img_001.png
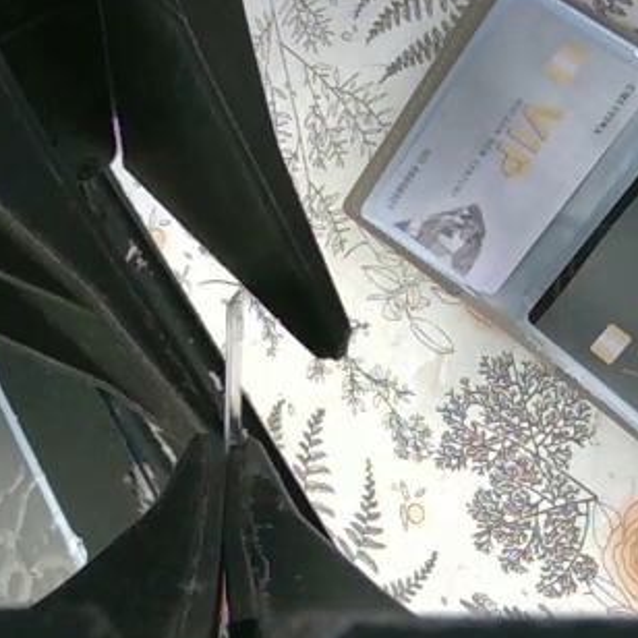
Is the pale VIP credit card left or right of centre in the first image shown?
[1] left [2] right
2
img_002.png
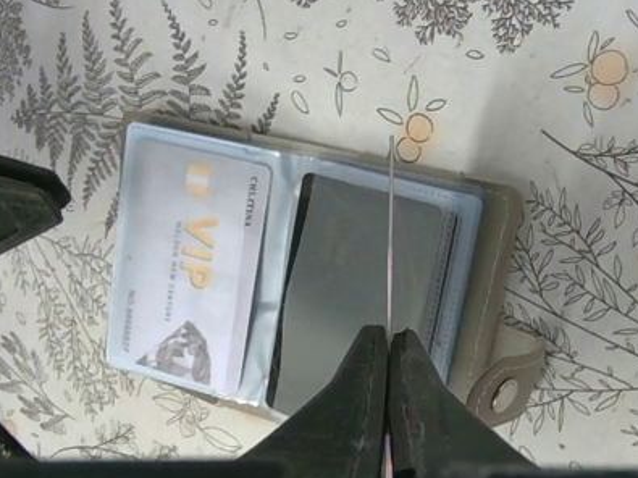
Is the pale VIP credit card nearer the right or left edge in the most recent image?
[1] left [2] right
1
